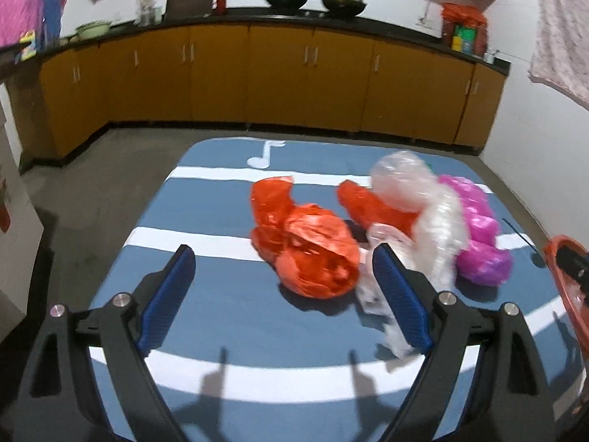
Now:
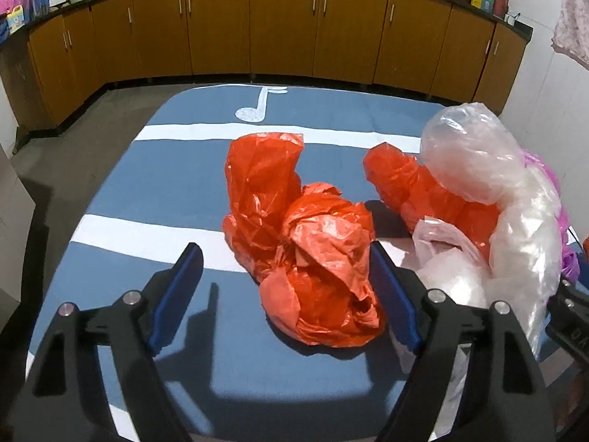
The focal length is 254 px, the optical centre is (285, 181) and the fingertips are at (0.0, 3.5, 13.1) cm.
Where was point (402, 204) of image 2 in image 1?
[360, 216]
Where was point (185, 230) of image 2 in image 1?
[219, 237]
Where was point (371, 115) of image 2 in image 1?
[349, 163]
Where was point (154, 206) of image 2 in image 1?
[195, 222]
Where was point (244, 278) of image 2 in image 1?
[263, 264]
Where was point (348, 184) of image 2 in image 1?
[327, 208]
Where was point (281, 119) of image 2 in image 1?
[282, 166]
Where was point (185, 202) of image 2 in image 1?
[218, 220]
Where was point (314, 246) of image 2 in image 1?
[303, 232]
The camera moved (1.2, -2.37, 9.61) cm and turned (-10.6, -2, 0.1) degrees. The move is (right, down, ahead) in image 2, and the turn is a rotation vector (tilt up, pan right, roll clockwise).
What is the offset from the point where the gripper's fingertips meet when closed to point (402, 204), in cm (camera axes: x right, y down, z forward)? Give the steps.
Match in image 1: (360, 216)
Lens distortion: small
With the camera's turn undone = (360, 216) rotated by (10.6, 2, -0.1) degrees = (369, 169)
Disparity in y = 169 − 204 = -35 px
Pixels from centre = 169 − 181 = -12 px
Depth = (focal length × move down − pixels from centre × move ahead) / disparity = (254 × (-2.37) − (-12) × 9.61) / (-35) = (-601.98 − (-115.32)) / (-35) = -486.66 / (-35) = 13.9 cm
Right of the camera ≈ 7.0 cm
Down from the camera ≈ 1.4 cm
From the fingertips = (right, down, depth) − fingertips = (7.0, 1.4, 13.9) − (0.0, 3.5, 13.1) = (7.0, -2.1, 0.8) cm
Between the fingers? no
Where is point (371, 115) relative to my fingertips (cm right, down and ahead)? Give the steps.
Match in image 1: (349, 163)
Lens distortion: too large to triangulate
Estimated depth ≈ 29.1 cm
Right of the camera ≈ 10.5 cm
Down from the camera ≈ -8.0 cm
From the fingertips = (right, down, depth) − fingertips = (10.5, -8.0, 29.1) − (0.0, 3.5, 13.1) = (10.5, -11.5, 16.0) cm
Between the fingers? no
